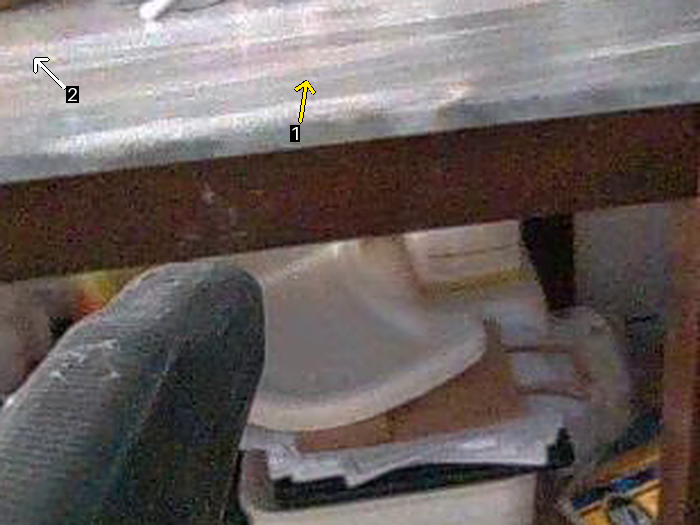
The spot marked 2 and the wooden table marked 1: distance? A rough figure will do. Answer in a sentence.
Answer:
The segment joining the spot marked 2 and the wooden table marked 1 has a length of 25 cm.
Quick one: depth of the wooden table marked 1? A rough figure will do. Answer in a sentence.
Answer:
Looking through the camera, the wooden table marked 1 is about 59 cm away.
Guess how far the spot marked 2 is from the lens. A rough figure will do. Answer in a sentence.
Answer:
Looking through the camera, the spot marked 2 is about 73 cm away.
